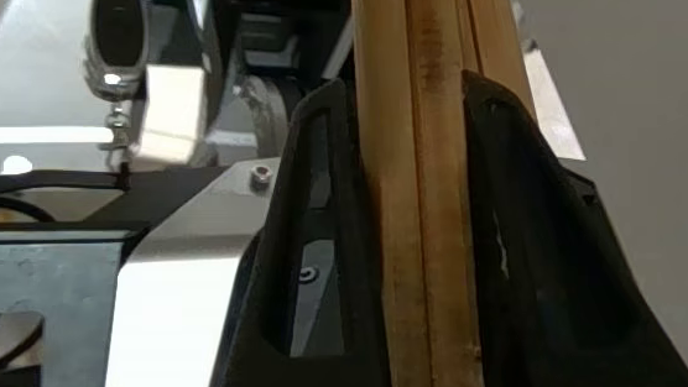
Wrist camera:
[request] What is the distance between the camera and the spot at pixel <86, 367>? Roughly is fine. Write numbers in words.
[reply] Thirty-seven centimetres.
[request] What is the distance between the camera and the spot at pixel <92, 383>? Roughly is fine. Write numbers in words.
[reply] Thirty-eight centimetres.
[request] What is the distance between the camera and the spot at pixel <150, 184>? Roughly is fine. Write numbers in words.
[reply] Thirty-six centimetres.
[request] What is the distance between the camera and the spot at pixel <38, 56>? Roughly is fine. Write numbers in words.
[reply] Sixty-five centimetres.
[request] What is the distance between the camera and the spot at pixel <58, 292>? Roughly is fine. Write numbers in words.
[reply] Thirty-four centimetres.
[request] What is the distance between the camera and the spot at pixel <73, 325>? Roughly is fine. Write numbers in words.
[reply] Thirty-five centimetres.
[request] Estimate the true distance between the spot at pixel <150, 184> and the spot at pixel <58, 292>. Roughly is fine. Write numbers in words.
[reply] Six centimetres.
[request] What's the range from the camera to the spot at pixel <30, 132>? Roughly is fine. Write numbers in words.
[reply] Seventy-three centimetres.
